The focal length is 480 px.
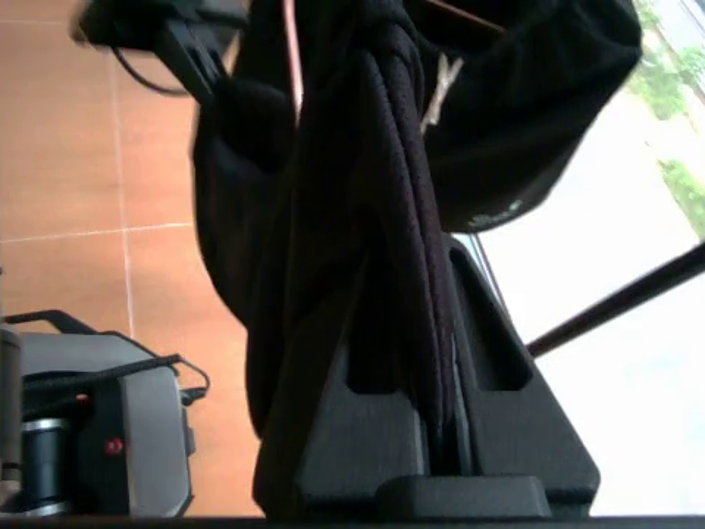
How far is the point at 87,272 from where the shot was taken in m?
1.206

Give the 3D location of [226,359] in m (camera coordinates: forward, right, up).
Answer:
(1.175, -0.304, -0.232)

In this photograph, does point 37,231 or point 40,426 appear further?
point 37,231

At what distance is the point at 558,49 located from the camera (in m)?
0.481

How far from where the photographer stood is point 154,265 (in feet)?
4.073

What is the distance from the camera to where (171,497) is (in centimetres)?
85.5

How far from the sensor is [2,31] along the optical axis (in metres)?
1.454

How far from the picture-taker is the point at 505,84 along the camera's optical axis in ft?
1.740

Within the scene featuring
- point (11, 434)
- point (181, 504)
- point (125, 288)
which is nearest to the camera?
point (11, 434)

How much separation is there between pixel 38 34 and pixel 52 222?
660 mm

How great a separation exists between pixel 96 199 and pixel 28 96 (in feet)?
1.300

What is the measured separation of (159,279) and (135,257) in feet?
0.284

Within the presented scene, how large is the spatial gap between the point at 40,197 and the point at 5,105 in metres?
0.326

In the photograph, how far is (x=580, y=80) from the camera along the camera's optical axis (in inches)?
19.50

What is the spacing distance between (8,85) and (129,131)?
359mm

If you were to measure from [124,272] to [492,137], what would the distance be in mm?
996

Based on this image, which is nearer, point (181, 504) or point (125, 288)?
point (181, 504)

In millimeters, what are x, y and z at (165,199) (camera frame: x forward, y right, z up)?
(1322, -509, 178)

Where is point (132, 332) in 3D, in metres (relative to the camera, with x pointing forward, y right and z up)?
(1.166, -0.526, -0.165)

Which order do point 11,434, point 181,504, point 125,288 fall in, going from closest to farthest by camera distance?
point 11,434, point 181,504, point 125,288

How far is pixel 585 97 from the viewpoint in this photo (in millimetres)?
514

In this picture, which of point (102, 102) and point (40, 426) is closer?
point (40, 426)

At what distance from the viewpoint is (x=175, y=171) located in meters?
1.363
